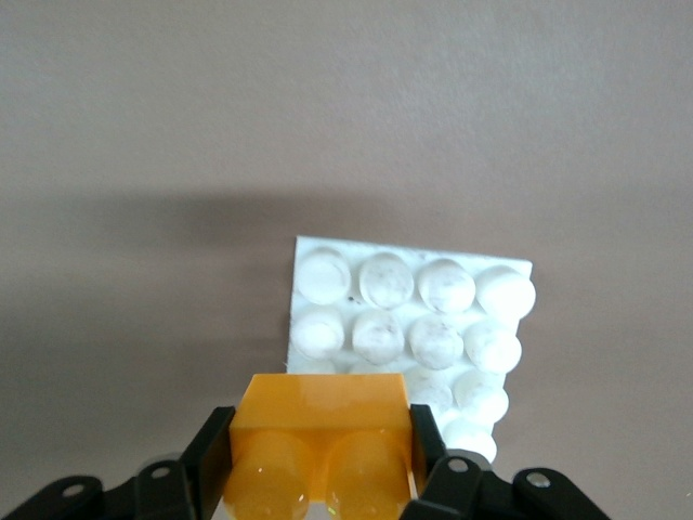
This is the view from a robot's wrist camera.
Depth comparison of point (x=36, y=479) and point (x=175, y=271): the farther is point (x=36, y=479).
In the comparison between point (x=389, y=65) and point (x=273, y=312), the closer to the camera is point (x=389, y=65).
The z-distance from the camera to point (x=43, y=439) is 25.8 cm.
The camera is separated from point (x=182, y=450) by 26.4 cm.
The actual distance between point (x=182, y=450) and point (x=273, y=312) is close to 11.3 cm.
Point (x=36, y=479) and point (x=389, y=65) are 32.7 cm apart.
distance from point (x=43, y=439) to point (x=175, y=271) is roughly 14.4 cm
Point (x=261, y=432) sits 13.7 cm from the camera.
